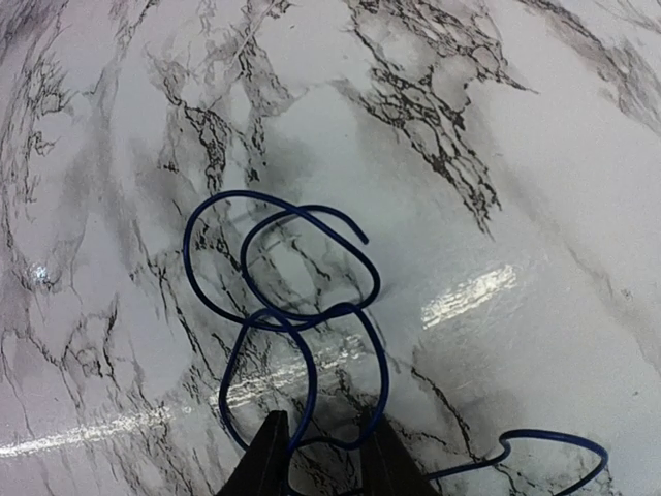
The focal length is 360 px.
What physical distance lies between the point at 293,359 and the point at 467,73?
0.374ft

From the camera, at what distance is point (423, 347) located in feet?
0.319

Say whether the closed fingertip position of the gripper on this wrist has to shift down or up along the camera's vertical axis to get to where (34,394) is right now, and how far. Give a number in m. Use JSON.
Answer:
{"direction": "down", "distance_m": 0.020}

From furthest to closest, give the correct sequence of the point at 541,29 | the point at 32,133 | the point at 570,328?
1. the point at 32,133
2. the point at 541,29
3. the point at 570,328

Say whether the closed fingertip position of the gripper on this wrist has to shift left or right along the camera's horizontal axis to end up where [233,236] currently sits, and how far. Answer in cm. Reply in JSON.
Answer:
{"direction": "left", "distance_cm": 3.0}

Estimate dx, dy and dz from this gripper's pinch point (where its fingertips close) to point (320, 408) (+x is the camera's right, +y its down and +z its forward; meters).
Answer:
(-0.001, -0.003, 0.006)

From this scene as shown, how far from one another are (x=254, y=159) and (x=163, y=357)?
0.250ft

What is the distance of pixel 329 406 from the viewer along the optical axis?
99 millimetres

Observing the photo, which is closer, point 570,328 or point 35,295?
point 570,328

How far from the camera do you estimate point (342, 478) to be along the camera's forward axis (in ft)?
0.306

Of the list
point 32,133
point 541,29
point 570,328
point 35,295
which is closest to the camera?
point 570,328

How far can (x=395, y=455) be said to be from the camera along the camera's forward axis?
0.069 m

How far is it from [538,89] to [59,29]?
305 mm

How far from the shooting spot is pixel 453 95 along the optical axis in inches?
4.35

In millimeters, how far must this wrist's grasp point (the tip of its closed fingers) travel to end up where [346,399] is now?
10

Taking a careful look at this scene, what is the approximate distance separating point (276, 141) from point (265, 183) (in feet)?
0.052

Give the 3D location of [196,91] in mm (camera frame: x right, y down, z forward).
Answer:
(-52, -64, 133)

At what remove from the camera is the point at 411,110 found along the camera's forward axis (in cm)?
11.2

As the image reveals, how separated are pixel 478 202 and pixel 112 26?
0.221 m

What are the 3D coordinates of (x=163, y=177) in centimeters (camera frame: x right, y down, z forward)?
(-6.1, -2.6, 12.7)

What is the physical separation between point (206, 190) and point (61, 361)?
0.101 meters

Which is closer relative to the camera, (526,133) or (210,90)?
(526,133)

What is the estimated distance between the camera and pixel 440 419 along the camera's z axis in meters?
0.092

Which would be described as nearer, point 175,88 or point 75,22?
point 175,88

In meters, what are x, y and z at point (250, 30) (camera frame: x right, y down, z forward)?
(-0.031, -0.094, 0.135)

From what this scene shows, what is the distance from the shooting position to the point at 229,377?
0.106 metres

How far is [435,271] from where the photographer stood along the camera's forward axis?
101 mm
